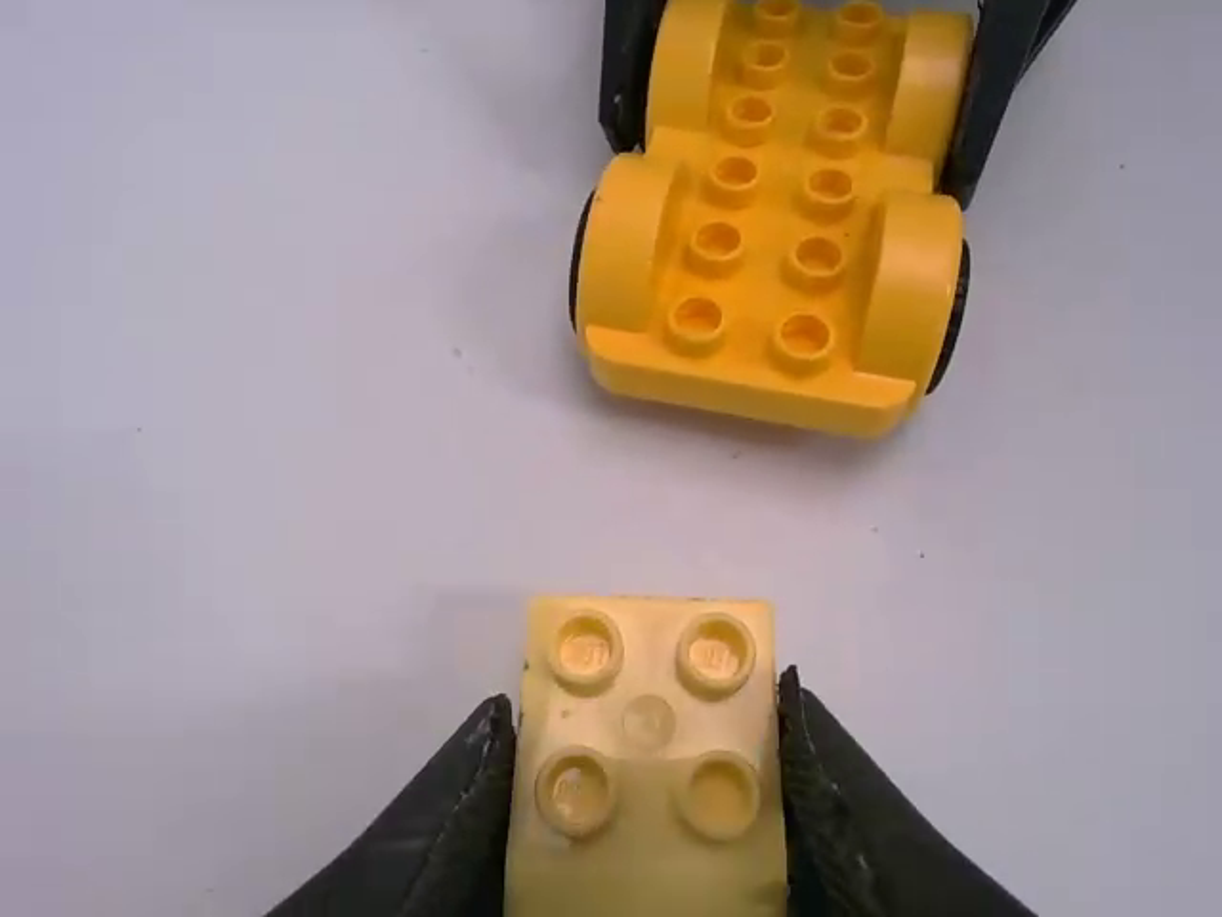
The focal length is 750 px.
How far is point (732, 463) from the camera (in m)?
0.131
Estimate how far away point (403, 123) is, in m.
0.169
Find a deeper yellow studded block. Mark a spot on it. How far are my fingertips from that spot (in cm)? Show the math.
Where the fingertips would meet: at (631, 736), depth ≈ 9.5 cm
Deeper yellow studded block: at (646, 782), depth ≈ 8.4 cm
Ahead = object depth − fingertip depth = 8.4 − 9.5 = -1.1 cm
Right of the fingertips ≈ 0.2 cm
Down from the fingertips ≈ 0.1 cm
Straight-line distance = √(ahead² + right² + down²) = √((-1.1)² + 0.2² + 0.1²) = 1.1 cm
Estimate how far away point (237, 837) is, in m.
0.102
